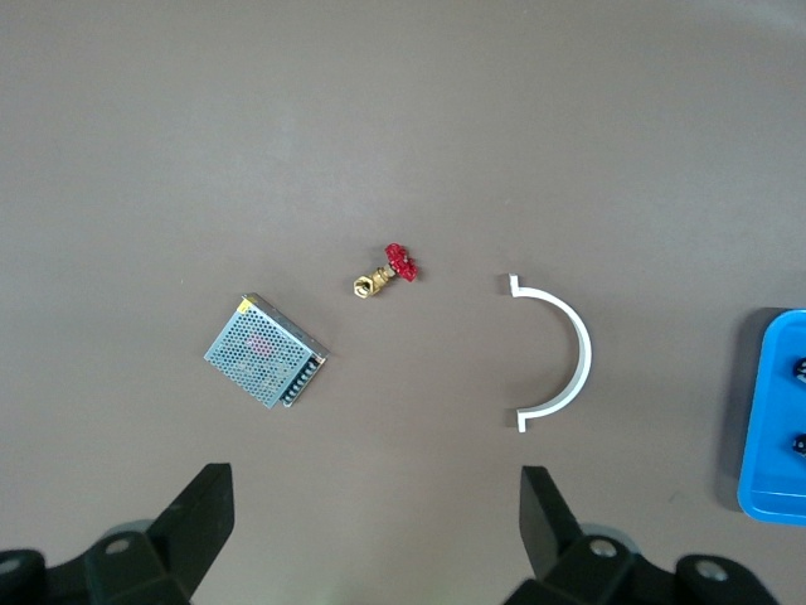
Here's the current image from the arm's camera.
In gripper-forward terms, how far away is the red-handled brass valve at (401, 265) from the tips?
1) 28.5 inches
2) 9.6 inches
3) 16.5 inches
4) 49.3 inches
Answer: 3)
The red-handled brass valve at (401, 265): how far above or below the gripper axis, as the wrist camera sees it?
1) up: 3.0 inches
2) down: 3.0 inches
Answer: 1)
